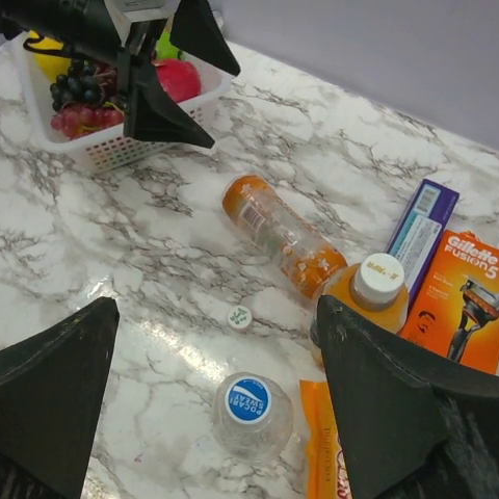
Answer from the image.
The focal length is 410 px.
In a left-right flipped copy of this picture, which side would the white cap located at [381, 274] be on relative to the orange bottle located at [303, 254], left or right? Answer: left
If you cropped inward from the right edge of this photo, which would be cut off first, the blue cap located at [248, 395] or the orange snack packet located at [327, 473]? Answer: the orange snack packet
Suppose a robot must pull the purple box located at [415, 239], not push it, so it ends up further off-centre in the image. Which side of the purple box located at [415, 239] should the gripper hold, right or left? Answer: right
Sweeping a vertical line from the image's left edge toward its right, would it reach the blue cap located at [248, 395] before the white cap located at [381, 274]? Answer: yes
